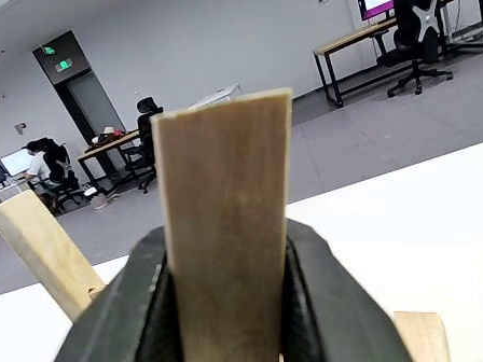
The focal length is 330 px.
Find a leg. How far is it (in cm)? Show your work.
Pixel: (222, 175)
Opposite edges: (167, 255), (285, 255)
Size in pixels = 285 - 167 = 118 px
True size ~ 2.4 cm
Depth = focal length * true size / size in pixels = 330 * 2.4 / 118 = 6.7 cm
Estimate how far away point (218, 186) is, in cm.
6.3
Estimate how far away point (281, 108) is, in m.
0.060
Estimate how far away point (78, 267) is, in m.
0.275
